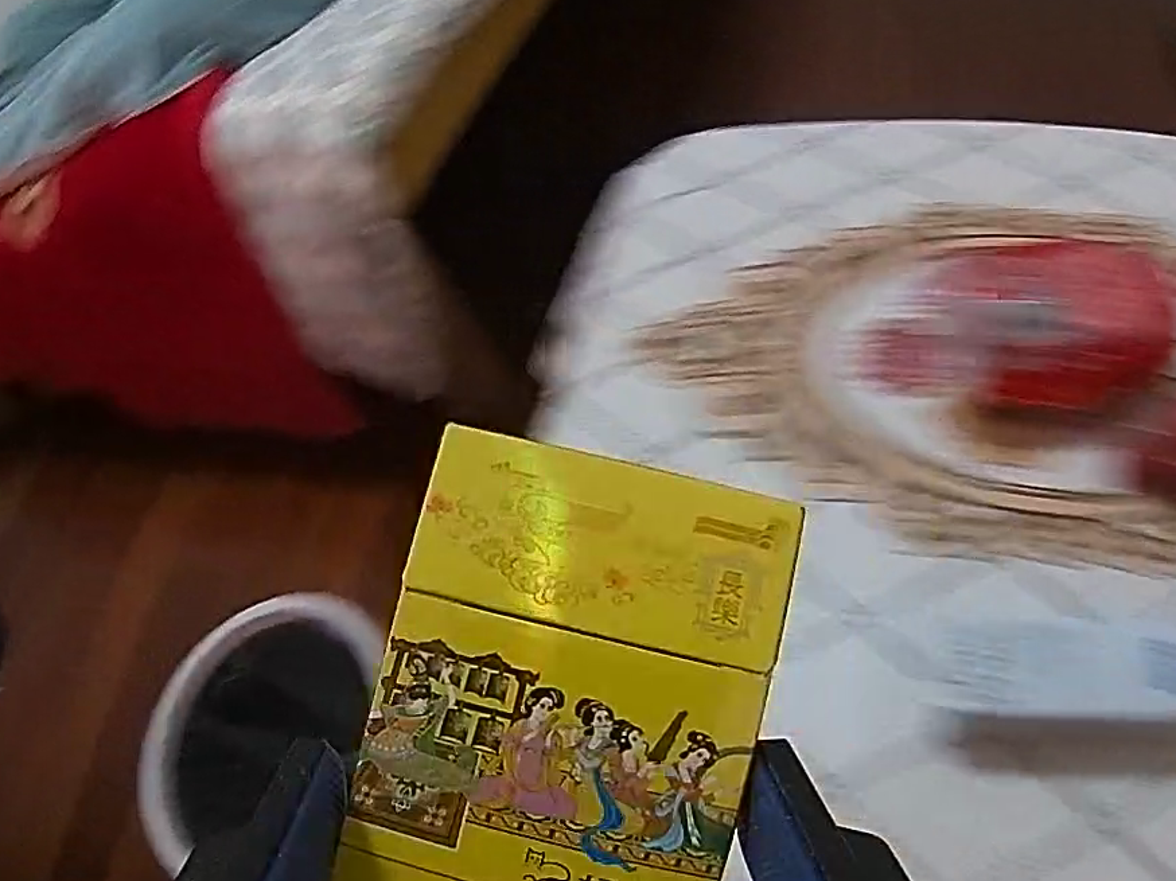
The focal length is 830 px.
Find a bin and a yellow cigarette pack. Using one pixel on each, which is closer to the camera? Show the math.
Bin: pixel (264, 694), depth: about 70.8 cm
Yellow cigarette pack: pixel (546, 775), depth: about 10.7 cm
Depths: 10.7 < 70.8
Closer: yellow cigarette pack
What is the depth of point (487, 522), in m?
0.115
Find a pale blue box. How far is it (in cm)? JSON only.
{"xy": [1085, 674], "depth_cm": 22.8}
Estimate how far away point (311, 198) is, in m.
0.681
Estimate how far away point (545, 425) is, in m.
0.416
